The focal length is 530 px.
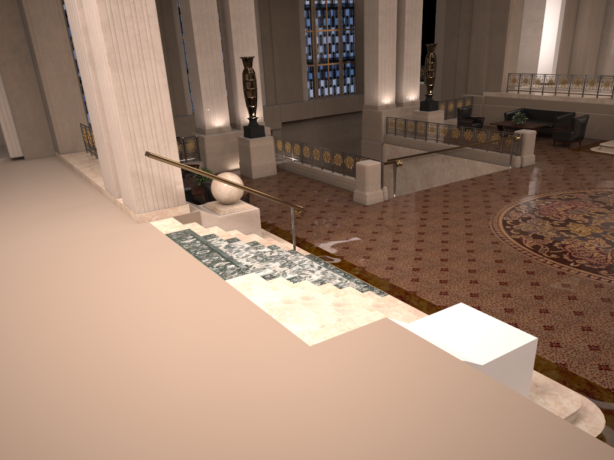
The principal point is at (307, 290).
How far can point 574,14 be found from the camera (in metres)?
20.0

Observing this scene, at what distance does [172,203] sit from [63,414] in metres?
4.34

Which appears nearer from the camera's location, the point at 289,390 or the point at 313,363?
the point at 289,390

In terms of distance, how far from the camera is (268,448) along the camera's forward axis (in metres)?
3.07

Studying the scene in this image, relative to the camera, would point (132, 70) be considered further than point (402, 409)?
Yes

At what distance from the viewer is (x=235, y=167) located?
14.3 metres

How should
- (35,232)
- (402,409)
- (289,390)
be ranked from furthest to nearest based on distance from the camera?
(35,232), (289,390), (402,409)

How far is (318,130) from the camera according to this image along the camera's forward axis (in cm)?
2378

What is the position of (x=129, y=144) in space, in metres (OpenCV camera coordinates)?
(-2.26, -1.87, 6.72)

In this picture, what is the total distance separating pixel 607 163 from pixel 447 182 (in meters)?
3.90

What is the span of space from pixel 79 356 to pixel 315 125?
21.1 metres

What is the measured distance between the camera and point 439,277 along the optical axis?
7381 mm

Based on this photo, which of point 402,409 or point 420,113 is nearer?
point 402,409

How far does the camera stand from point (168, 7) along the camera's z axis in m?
18.5

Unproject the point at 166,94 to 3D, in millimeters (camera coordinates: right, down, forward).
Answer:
(-1799, -2514, 6761)

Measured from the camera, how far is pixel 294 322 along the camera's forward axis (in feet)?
14.5

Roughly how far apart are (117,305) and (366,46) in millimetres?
14143

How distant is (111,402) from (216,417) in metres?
0.77

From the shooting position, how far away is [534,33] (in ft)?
73.6

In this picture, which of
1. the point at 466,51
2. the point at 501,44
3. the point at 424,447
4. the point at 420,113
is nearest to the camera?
the point at 424,447

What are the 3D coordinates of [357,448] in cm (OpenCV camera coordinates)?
(29, 91, 304)

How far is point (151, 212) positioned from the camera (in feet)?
23.5

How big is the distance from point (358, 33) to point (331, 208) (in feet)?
52.7
